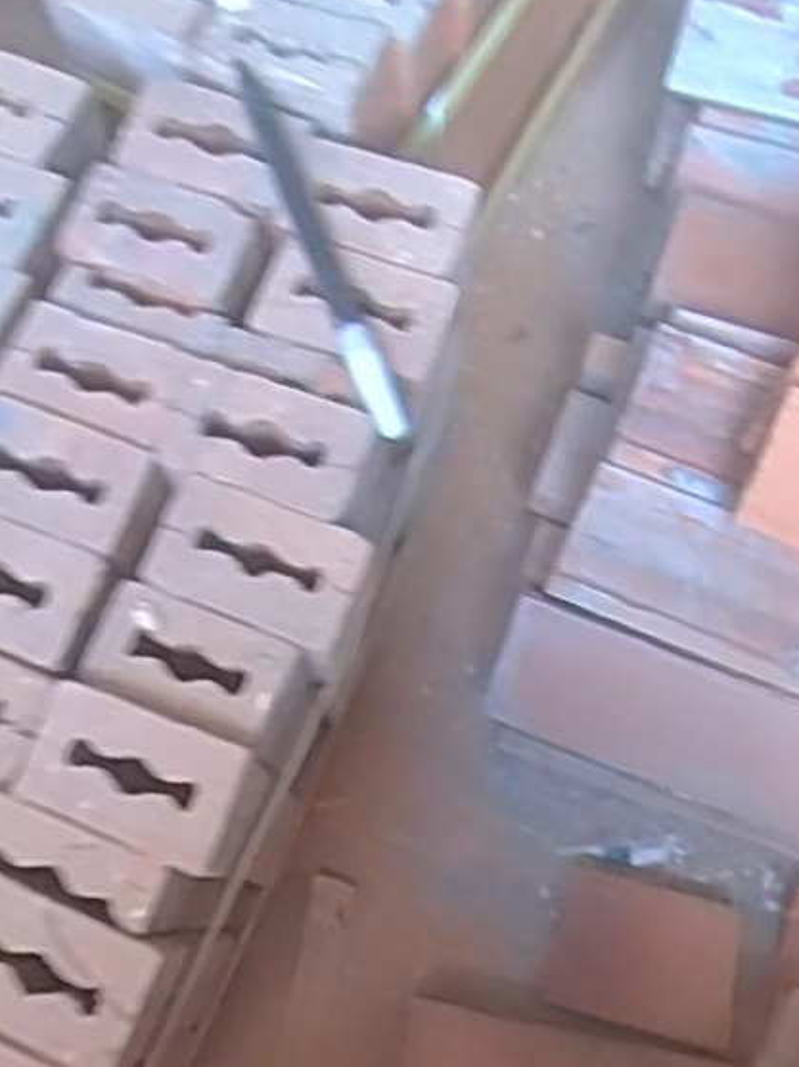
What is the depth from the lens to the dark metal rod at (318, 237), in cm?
40.1
